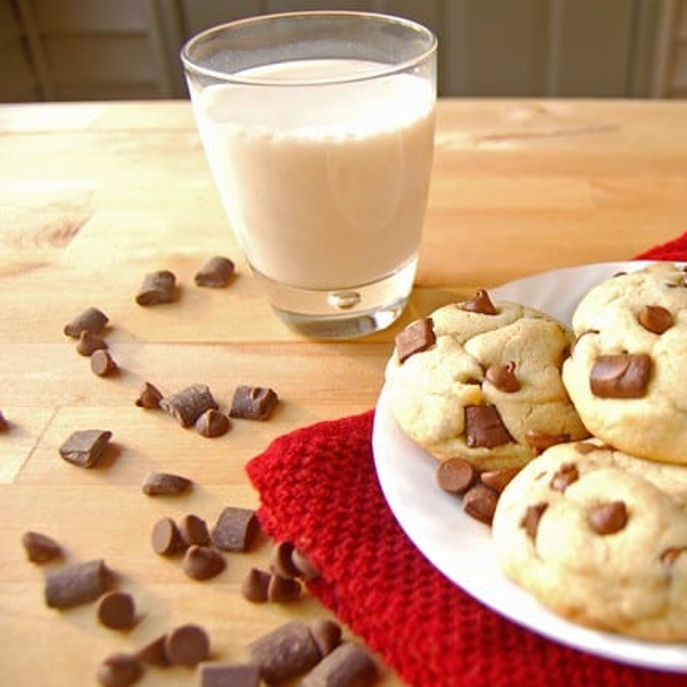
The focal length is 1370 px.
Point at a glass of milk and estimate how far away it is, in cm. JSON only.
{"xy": [322, 158], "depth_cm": 47.1}
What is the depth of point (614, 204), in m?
0.639
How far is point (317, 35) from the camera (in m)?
0.530
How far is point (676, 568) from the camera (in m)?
0.359
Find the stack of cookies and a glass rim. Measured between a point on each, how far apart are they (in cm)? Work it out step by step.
Stack of cookies: pixel (683, 449), depth ≈ 39.4 cm
Glass rim: pixel (326, 80), depth ≈ 46.3 cm
Offset across the image ≈ 16.3 cm
Depth offset = 46.3 - 39.4 = 6.9 cm
Distance = √(offset across the image² + depth offset²) = √(16.3² + 6.9²) = 17.7 cm
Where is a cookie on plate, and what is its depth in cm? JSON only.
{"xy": [640, 546], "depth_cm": 36.3}
